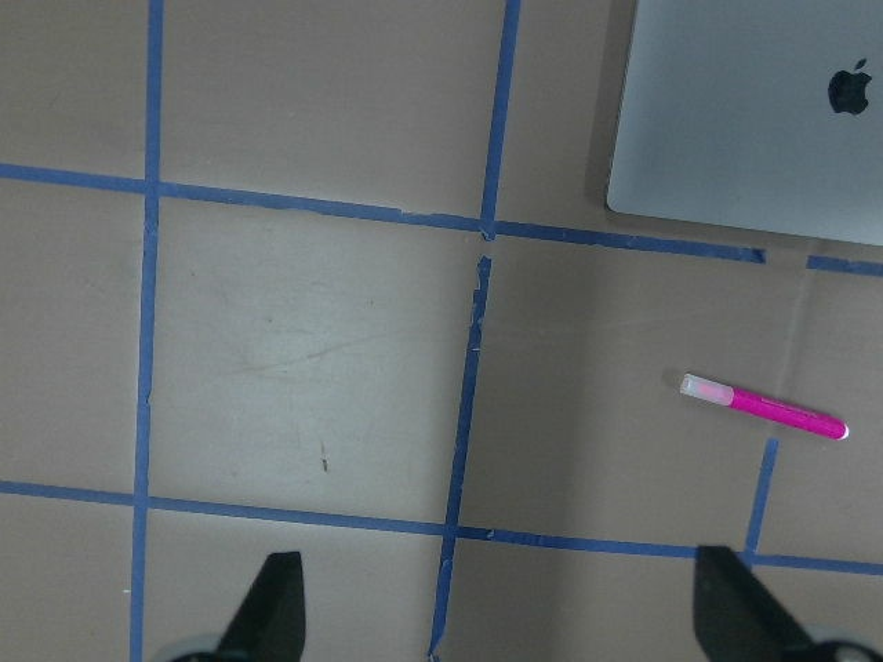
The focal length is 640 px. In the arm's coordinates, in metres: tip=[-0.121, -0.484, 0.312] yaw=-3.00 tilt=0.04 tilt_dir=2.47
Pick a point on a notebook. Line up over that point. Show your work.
Notebook: at (749, 127)
Going straight down, the gripper lands at: (453, 349)
Error right in the picture ≈ 0.209 m
Error up in the picture ≈ 0.155 m
Picture right, in the arm's axes = (cos(yaw), sin(yaw)) = (cos(-3.00), sin(-3.00)) = (-0.990, -0.141)
Picture up, in the arm's axes = (-sin(yaw), cos(yaw)) = (0.141, -0.990)
Move = error right * picture right + error up * picture up = 0.209 * (-0.990, -0.141) + 0.155 * (0.141, -0.990) = (-0.185, -0.183) m
New position = tip + move = (-0.121, -0.484) + (-0.185, -0.183) = (-0.306, -0.667) m
Length of the move = sqrt((-0.185)^2 + (-0.183)^2) = 0.260 m
Lined up before moving (within 0.02 m)? 0.260 >= 0.02, so no
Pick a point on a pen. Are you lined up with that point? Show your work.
Pen: at (820, 424)
Going straight down, the gripper lands at: (453, 349)
Error right in the picture ≈ 0.278 m
Error up in the picture ≈ -0.063 m
Picture right, in the arm's axes = (cos(yaw), sin(yaw)) = (cos(-3.00), sin(-3.00)) = (-0.990, -0.141)
Picture up, in the arm's axes = (-sin(yaw), cos(yaw)) = (0.141, -0.990)
Move = error right * picture right + error up * picture up = 0.278 * (-0.990, -0.141) + (-0.063) * (0.141, -0.990) = (-0.284, 0.023) m
New position = tip + move = (-0.121, -0.484) + (-0.284, 0.023) = (-0.405, -0.461) m
Length of the move = sqrt((-0.284)^2 + 0.023^2) = 0.285 m
Lined up (within 0.02 m)? 0.285 >= 0.02, so no
